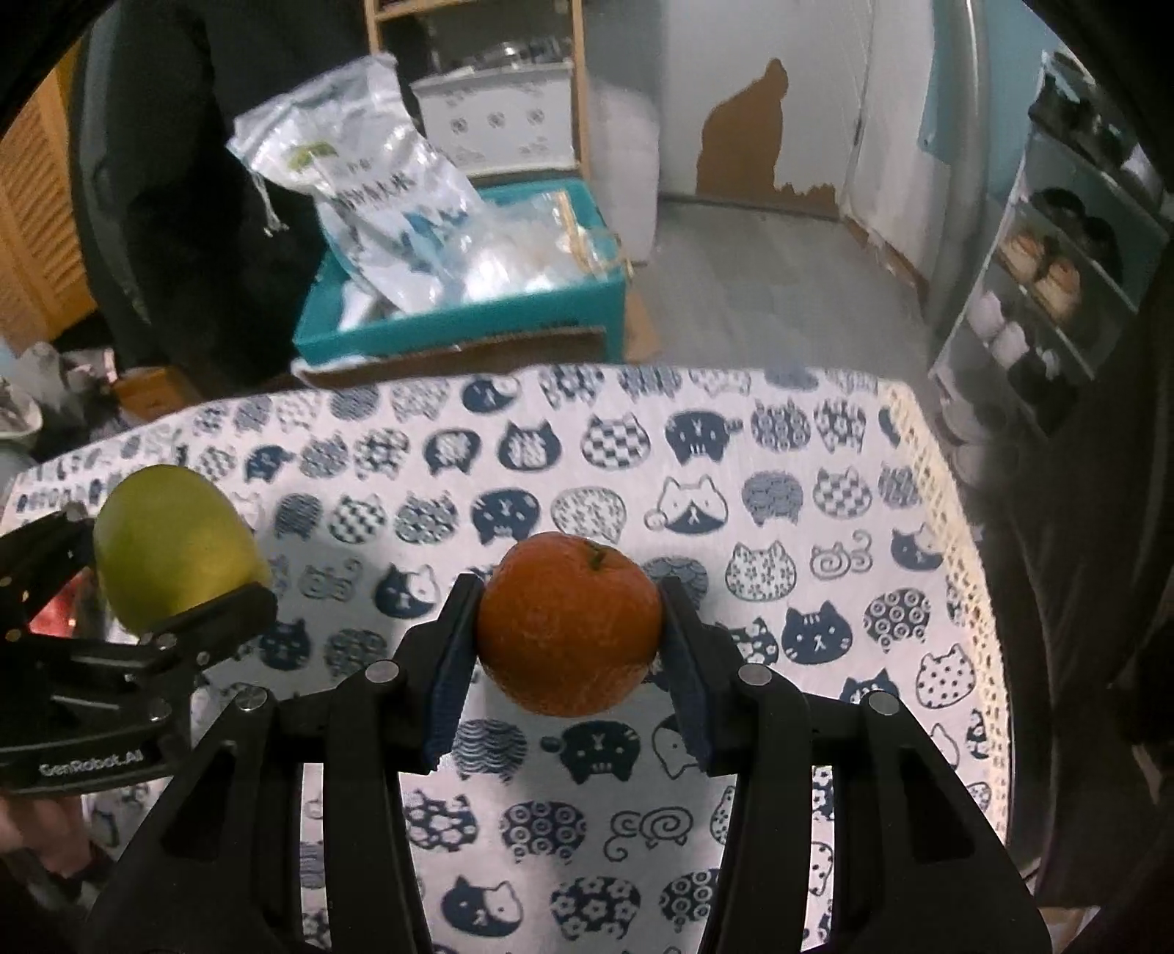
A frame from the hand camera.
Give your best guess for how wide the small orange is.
approximately 1.6 inches
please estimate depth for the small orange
approximately 3.6 inches
